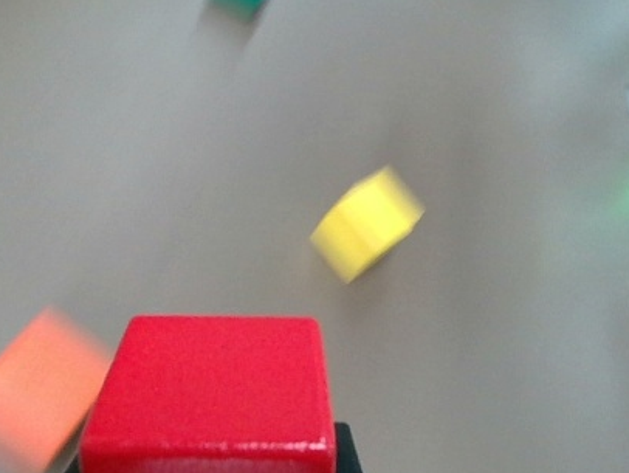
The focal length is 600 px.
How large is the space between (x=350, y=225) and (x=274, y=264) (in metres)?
0.064

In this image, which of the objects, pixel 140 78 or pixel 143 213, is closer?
pixel 143 213

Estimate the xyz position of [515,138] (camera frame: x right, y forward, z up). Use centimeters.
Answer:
(23.7, 73.6, 11.6)

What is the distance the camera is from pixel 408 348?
47.6cm

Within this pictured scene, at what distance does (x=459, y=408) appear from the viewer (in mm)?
470

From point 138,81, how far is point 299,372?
16.20 inches

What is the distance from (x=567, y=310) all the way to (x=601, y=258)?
0.383ft

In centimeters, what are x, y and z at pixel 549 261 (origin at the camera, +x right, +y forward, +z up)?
(23.6, 63.2, -2.5)

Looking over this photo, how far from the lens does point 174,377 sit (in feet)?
0.417

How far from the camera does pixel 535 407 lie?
51.1 cm

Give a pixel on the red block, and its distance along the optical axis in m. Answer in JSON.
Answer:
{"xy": [206, 445], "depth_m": 0.110}

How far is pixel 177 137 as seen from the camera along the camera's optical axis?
47.3 centimetres

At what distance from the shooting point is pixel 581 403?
0.542m

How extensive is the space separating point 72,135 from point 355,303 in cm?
24.9

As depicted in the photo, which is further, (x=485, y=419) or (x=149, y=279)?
(x=485, y=419)

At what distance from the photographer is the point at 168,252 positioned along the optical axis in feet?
1.357

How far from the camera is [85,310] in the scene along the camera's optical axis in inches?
14.23
